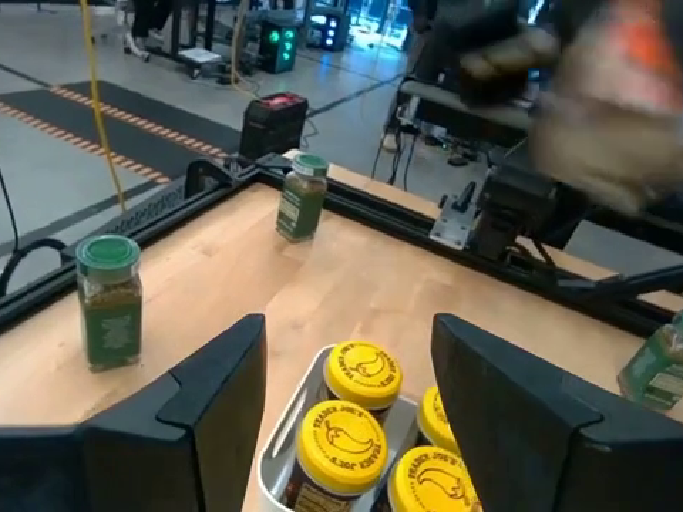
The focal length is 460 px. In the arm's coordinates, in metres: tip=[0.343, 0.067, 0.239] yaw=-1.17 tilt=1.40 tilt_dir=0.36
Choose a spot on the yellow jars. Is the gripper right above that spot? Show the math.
Yellow jars: at (346, 428)
Where the gripper would land: below the picture
Gap right in the picture ≈ 0.041 m
Gap up in the picture ≈ 0.084 m
Picture right, in the arm's axes = (cos(yaw), sin(yaw)) = (cos(-1.17), sin(-1.17)) = (0.390, -0.921)
Picture up, in the arm's axes = (-sin(yaw), cos(yaw)) = (0.921, 0.390)
Move = gap right * picture right + gap up * picture up = 0.041 * (0.390, -0.921) + 0.084 * (0.921, 0.390) = (0.093, -0.005) m
Target = tip + move = (0.343, 0.067) + (0.093, -0.005) = (0.436, 0.062) m
Length of the move = sqrt(0.093^2 + (-0.005)^2) = 0.093 m
Lined up (within 0.02 m)? 0.093 >= 0.02, so no
